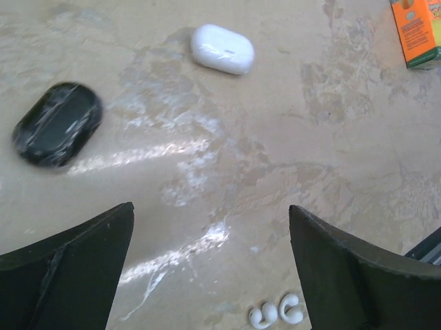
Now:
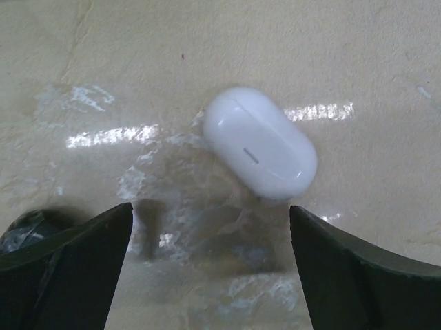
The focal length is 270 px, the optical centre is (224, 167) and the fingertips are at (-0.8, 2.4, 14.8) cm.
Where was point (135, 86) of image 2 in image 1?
[126, 14]
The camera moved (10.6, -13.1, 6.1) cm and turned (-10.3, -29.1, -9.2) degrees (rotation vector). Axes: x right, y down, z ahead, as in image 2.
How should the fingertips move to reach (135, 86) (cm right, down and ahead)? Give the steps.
Match in image 1: (126, 14)
Lens distortion: small
With the camera's turn undone = (126, 14) rotated by (10.3, 29.1, 9.2) degrees = (296, -57)
Parallax in x = 296 - 135 = 161 px
Pixels from centre = 296 - 224 = 72 px
Depth = (focal length · move right - pixels from centre · move ahead) / parallax = (270 · 10.6 - 72 · 6.1) / 161 = (2862 - 439.2) / 161 = 2422.8 / 161 = 15.0 cm
Right of the camera = (x - centre x) · depth / focal length = (135 - 224) · 15.0 / 270 = -4.9 cm
Down from the camera = (y - centre y) · depth / focal length = (86 - 167) · 15.0 / 270 = -4.5 cm
From the fingertips = (right, down, depth) - fingertips = (-4.9, -4.5, 15.0) - (-0.8, 2.4, 14.8) = (-4.1, -6.9, 0.2) cm
Between the fingers? no
